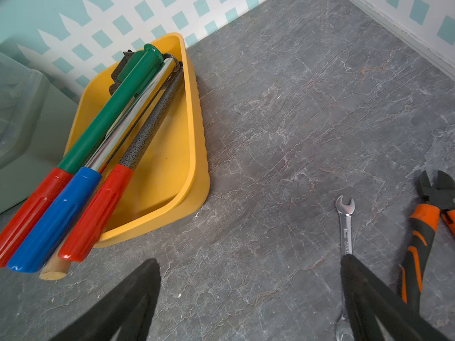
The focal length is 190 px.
The lateral offset of the silver wrench seen at (343,330) from the gripper fingertips is 9 cm right.
In the photo, the blue grip seen at (43,239) is found to the left of the gripper.
